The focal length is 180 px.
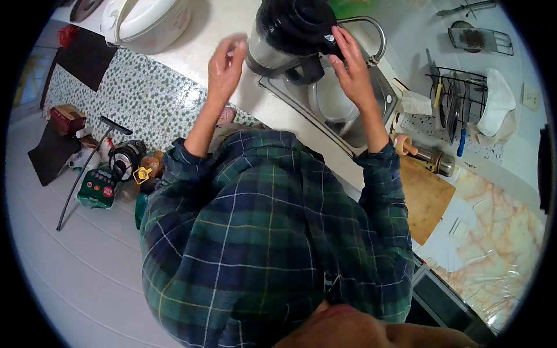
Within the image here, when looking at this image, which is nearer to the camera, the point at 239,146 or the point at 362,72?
the point at 362,72

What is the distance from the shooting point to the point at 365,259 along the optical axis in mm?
210

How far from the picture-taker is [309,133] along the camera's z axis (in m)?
0.626

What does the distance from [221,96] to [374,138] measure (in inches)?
11.44

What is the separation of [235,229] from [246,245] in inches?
1.02

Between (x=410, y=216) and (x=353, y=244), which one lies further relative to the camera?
(x=410, y=216)

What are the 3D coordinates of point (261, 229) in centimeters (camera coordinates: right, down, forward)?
(-2.2, 7.2, 20.6)

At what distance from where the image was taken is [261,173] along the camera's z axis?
0.927 ft

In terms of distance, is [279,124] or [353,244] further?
[279,124]

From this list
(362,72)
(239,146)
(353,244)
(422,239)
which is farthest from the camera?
(422,239)

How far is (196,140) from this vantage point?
0.969ft

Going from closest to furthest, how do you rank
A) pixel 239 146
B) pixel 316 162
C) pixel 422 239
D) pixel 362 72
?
pixel 362 72, pixel 316 162, pixel 239 146, pixel 422 239

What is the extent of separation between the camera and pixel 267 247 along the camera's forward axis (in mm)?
190

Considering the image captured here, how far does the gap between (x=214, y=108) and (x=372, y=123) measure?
28.8 centimetres

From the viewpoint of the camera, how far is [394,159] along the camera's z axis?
311 mm

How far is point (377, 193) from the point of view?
1.165 ft

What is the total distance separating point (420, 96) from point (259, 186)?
66.6cm

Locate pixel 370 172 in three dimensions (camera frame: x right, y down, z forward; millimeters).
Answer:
(200, 7, 357)

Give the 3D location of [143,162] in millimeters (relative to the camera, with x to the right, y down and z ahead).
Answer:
(-915, -46, 950)

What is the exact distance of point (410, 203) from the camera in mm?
609

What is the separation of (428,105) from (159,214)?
81.7 centimetres

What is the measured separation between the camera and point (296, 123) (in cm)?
59.8

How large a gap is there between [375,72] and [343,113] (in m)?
0.265
